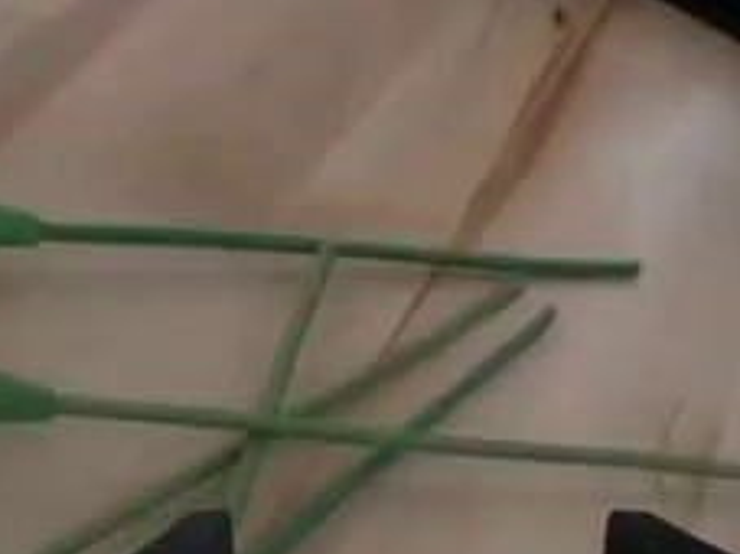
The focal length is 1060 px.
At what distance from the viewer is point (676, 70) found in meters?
0.432

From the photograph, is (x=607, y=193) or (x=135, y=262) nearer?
(x=135, y=262)

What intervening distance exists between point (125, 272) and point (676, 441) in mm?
153

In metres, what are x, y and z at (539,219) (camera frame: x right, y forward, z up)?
(0.052, 0.335, 0.017)

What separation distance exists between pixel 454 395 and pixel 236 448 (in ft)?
0.205

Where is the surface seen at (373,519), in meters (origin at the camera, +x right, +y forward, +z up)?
(0.001, 0.236, -0.055)

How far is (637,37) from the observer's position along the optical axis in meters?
0.439

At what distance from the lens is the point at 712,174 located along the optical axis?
15.22 inches

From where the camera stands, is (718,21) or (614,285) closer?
(614,285)

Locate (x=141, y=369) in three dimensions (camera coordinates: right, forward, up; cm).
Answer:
(-5.3, 24.5, -2.2)

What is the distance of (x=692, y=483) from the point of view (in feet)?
0.908

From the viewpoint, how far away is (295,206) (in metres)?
0.302

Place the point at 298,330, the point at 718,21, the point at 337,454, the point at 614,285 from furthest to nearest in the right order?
the point at 718,21 > the point at 614,285 > the point at 298,330 > the point at 337,454

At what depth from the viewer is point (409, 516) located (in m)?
0.240

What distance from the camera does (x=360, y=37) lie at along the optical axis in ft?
1.225

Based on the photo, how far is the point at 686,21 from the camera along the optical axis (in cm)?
46.5

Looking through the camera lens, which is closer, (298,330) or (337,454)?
(337,454)

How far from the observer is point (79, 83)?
12.16 inches

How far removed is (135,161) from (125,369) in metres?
0.073

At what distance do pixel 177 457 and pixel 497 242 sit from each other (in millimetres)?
130

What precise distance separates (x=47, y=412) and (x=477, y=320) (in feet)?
0.398

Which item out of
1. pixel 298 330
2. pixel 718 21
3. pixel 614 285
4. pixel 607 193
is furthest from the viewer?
pixel 718 21

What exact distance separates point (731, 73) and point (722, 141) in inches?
2.14
